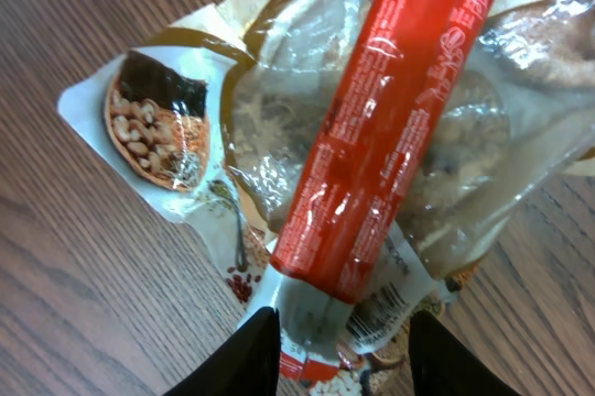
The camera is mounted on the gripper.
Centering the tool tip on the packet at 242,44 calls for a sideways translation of 3.4 cm left.
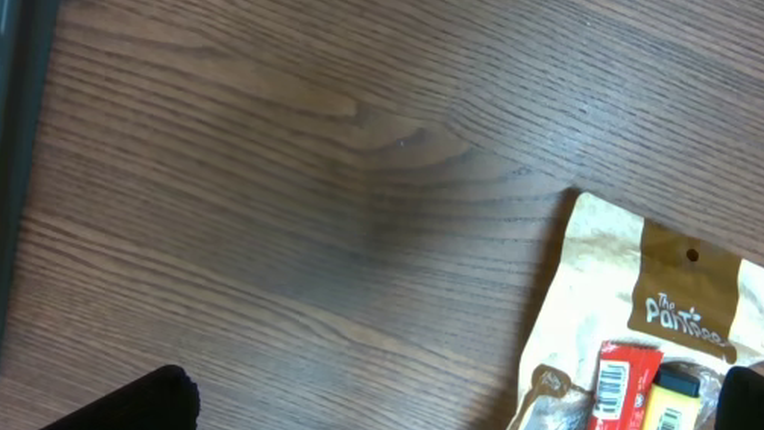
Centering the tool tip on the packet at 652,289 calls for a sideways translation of 11.0 cm right.
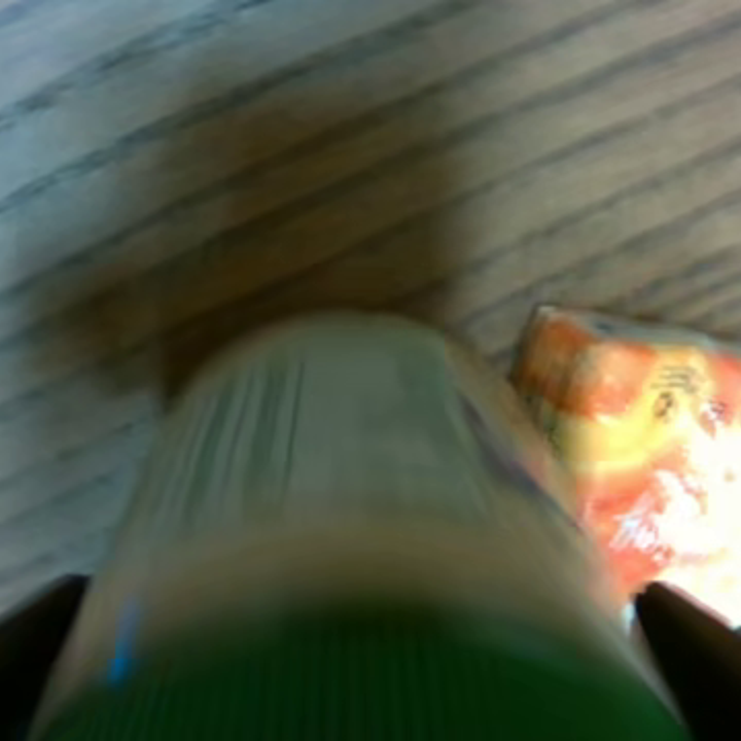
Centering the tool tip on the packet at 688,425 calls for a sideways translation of 5.4 cm right.
